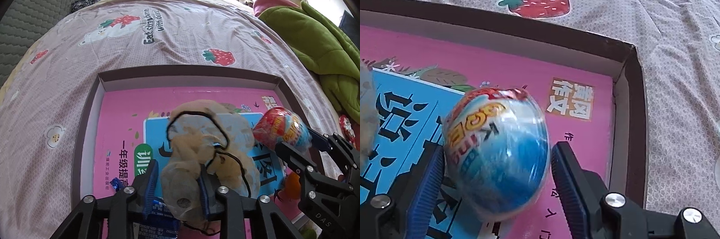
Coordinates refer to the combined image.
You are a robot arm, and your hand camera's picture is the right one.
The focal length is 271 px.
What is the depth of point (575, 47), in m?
0.20
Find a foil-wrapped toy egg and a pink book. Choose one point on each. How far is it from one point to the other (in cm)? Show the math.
Foil-wrapped toy egg: pixel (498, 154), depth ≈ 9.7 cm
Pink book: pixel (588, 145), depth ≈ 15.8 cm
Gap in the image plane ≈ 5.7 cm
Depth gap = 15.8 - 9.7 = 6.1 cm
Straight-line distance = √(gap in the image plane² + depth gap²) = √(5.7² + 6.1²) = 8.3 cm
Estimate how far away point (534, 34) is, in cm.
20.3
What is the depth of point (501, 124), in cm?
10.5
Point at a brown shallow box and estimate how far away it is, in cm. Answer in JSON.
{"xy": [628, 89], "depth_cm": 17.3}
